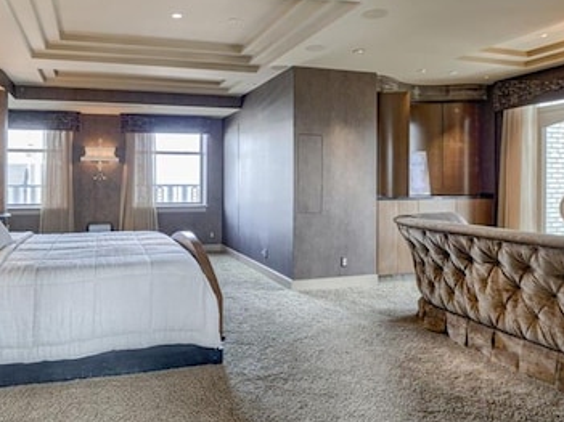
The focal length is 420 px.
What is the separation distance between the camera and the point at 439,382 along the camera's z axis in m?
3.05

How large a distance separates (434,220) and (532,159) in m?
3.31

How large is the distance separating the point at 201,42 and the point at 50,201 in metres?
4.19

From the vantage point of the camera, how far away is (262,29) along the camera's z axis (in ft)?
15.1

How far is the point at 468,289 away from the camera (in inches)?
141

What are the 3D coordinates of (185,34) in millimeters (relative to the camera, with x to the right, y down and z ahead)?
(-1142, -2056, 4717)

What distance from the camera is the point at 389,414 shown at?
258cm

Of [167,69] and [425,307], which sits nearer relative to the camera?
[425,307]

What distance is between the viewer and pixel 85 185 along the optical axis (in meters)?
7.43

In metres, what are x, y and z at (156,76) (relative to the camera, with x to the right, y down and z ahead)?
(-1.82, -1.94, 5.79)

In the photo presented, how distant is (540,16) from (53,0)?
14.4 feet

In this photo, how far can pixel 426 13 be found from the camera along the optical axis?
12.7 feet

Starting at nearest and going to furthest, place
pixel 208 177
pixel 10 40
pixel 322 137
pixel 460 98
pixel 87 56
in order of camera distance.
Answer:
pixel 10 40, pixel 87 56, pixel 322 137, pixel 460 98, pixel 208 177

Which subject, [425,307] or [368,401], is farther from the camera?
[425,307]

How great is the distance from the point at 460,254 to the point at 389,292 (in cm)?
213

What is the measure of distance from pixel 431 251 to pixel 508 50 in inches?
132

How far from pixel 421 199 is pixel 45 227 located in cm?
620

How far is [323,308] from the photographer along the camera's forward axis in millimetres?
4699

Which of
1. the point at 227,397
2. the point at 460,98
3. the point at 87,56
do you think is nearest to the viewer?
the point at 227,397

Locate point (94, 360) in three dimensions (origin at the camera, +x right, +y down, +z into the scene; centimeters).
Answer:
(-130, 102, 277)

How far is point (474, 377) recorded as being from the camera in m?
3.15

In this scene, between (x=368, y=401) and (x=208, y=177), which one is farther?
(x=208, y=177)

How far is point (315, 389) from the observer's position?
2837mm
